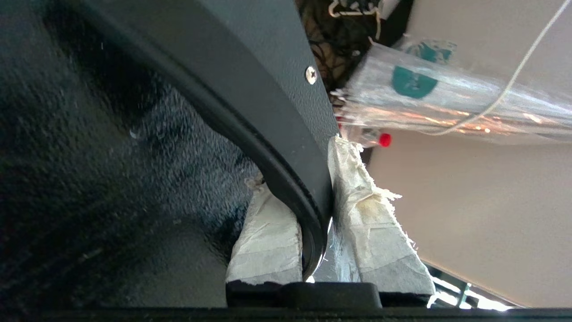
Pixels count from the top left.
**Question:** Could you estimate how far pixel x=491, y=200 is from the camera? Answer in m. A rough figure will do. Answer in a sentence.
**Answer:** The range from the camera to pixel x=491, y=200 is 0.61 meters.

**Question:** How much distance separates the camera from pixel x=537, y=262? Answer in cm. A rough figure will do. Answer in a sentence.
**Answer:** The estimated depth of pixel x=537, y=262 from the camera is 57 centimeters.

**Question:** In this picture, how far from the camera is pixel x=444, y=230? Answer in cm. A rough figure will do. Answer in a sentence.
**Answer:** The camera is separated from pixel x=444, y=230 by 66 centimeters.

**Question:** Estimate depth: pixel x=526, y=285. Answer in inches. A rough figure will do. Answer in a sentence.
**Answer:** The estimated depth of pixel x=526, y=285 from the camera is 23 inches.

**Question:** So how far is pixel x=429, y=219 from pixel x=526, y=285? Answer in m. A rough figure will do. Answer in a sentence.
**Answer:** The real-world distance between pixel x=429, y=219 and pixel x=526, y=285 is approximately 0.21 meters.

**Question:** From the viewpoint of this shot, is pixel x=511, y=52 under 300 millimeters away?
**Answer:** no

